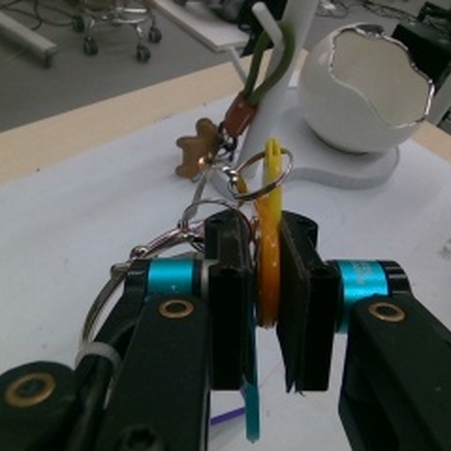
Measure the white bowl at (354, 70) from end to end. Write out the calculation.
Actual size ≈ 12.4 cm
Edges: (322, 39), (400, 143)
Size in pixels = √((400 − 322)² + (143 − 39)²) = 130 px
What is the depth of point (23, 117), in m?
1.319
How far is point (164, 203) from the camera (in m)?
0.339
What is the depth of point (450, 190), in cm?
45.7
